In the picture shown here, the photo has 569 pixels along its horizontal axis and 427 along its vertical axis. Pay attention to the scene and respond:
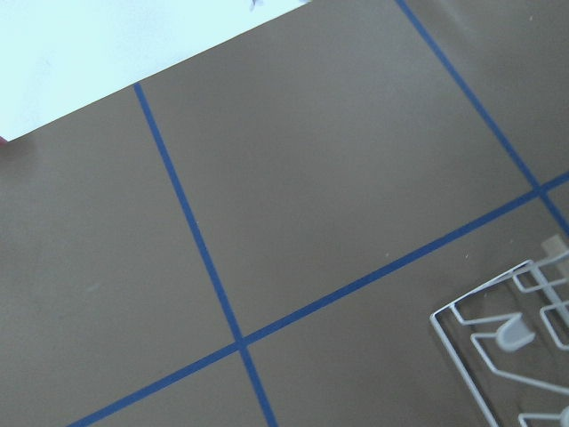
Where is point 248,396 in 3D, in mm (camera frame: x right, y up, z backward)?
(-40, -203, -463)

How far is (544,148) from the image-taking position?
1.720ft

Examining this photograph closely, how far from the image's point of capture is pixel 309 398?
18.01 inches

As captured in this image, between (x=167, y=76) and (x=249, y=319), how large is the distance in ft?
1.221

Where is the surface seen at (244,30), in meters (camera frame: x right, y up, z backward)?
(-0.062, 0.282, -0.630)

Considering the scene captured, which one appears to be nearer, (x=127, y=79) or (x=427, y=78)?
(x=427, y=78)

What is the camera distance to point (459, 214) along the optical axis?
50.7 cm

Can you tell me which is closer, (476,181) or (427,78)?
(476,181)

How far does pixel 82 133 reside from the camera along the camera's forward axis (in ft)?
1.927

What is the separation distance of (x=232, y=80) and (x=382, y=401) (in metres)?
0.460

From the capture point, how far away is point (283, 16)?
62.3 centimetres

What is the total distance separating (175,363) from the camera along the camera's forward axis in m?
0.481

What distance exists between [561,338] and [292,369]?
0.976ft

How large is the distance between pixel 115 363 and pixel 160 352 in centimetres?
5.5

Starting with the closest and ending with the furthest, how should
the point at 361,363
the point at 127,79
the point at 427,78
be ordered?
the point at 361,363 < the point at 427,78 < the point at 127,79

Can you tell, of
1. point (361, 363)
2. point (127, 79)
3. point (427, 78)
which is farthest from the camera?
point (127, 79)

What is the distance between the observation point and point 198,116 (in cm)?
58.1

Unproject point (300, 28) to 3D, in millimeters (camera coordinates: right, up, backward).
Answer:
(24, 277, -612)

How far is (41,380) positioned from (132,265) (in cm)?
16.8

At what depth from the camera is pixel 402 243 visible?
502mm

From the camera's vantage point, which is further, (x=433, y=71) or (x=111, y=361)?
(x=433, y=71)

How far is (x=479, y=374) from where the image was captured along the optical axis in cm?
44.9

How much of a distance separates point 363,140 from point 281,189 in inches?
4.98
